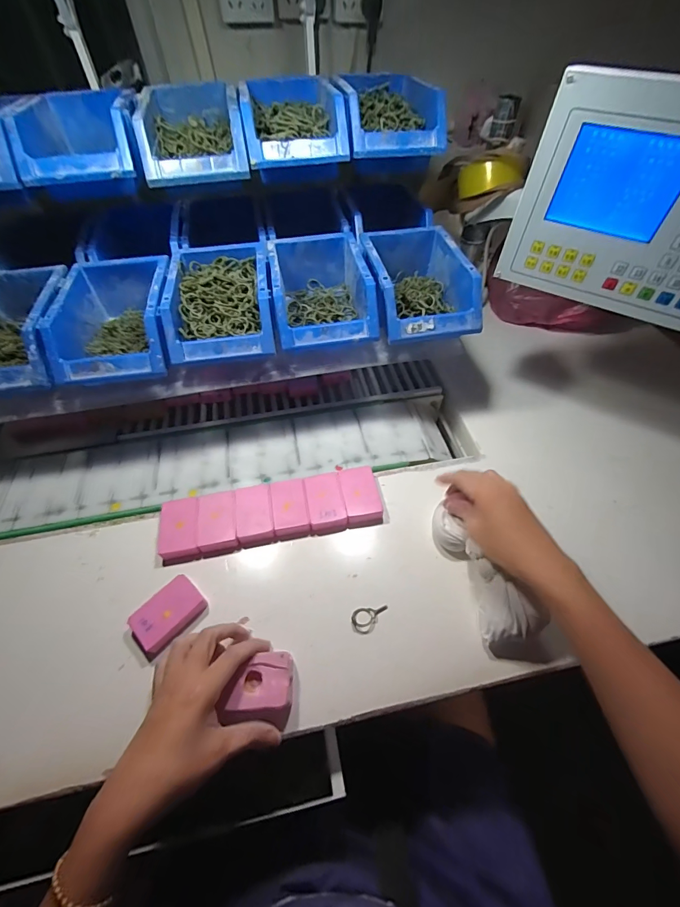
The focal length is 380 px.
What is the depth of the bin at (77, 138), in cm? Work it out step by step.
Edges: (9, 147), (131, 147)
Actual span ≈ 15.2 cm
Apparent span = 131 − 9 = 122 px
Distance = focal length × actual span ÷ apparent span = 380 × 15.2 ÷ 122 = 47.3 cm
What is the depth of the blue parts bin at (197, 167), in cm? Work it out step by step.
Edges: (134, 134), (243, 134)
Actual span ≈ 14.0 cm
Apparent span = 243 − 134 = 109 px
Distance = focal length × actual span ÷ apparent span = 380 × 14.0 ÷ 109 = 48.8 cm
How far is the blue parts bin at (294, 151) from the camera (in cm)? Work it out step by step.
Edges: (243, 130), (347, 130)
Actual span ≈ 13.8 cm
Apparent span = 347 − 243 = 104 px
Distance = focal length × actual span ÷ apparent span = 380 × 13.8 ÷ 104 = 50.4 cm
